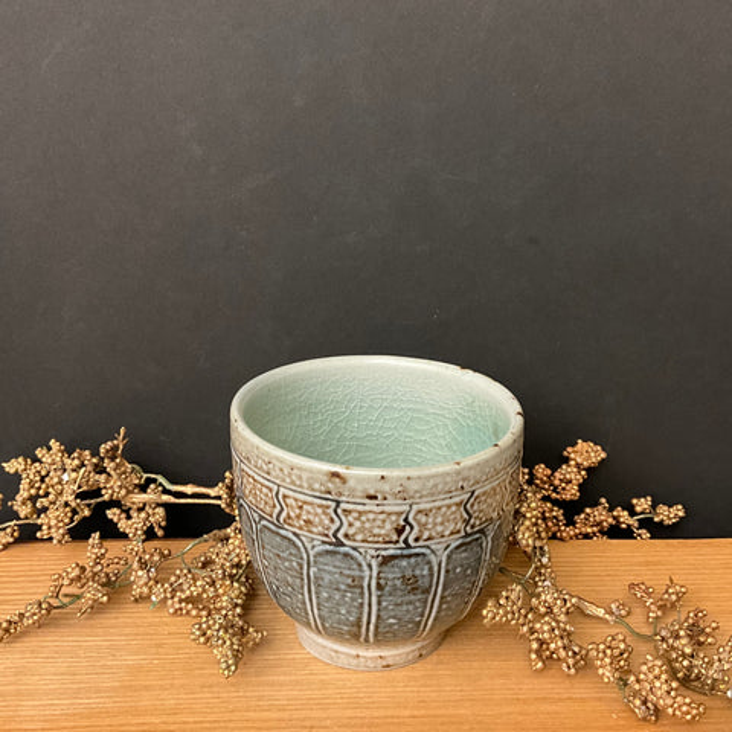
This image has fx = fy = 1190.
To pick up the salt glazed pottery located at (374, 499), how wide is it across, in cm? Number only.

9.6

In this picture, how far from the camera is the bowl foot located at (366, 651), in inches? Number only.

17.0

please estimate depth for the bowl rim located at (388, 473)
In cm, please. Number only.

38.4

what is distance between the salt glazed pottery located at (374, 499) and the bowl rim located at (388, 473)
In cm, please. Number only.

1.0

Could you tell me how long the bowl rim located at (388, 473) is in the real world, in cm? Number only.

9.9

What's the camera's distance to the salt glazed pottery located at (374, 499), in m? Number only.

0.387

